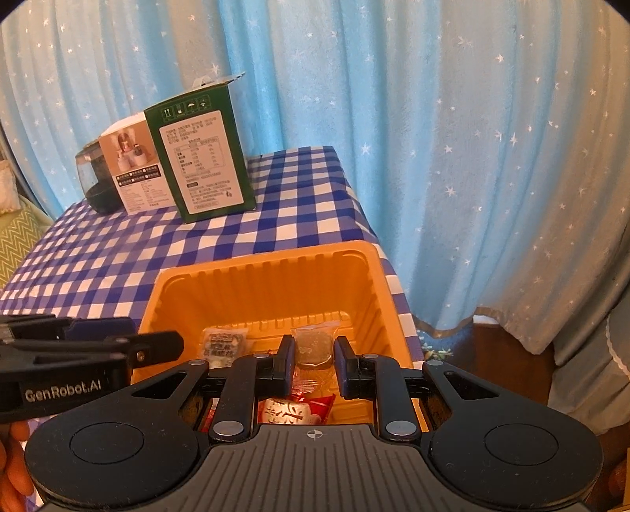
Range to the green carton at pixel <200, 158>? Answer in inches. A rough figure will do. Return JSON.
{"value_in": 15}
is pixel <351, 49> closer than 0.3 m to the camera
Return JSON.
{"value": false}
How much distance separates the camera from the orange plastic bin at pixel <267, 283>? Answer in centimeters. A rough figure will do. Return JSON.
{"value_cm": 27}
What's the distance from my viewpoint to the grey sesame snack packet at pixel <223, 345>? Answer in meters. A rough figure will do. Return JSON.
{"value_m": 0.25}
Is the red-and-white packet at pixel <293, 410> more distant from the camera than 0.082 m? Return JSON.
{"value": true}
